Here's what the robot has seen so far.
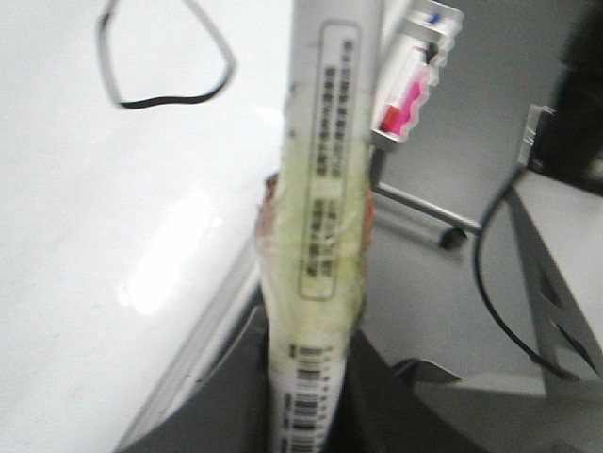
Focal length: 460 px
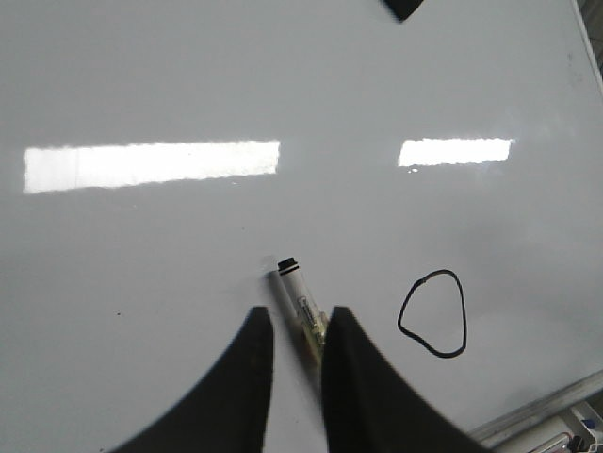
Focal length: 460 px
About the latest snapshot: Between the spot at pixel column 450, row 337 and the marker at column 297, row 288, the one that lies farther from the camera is the spot at pixel column 450, row 337.
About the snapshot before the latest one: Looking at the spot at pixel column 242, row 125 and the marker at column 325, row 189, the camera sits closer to the marker at column 325, row 189.
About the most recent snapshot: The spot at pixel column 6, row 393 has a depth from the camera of 233 mm.
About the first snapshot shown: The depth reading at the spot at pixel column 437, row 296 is 1177 mm.
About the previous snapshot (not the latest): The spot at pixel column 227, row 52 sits 288 mm from the camera.
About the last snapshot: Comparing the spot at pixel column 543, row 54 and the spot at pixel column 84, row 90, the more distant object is the spot at pixel column 543, row 54.
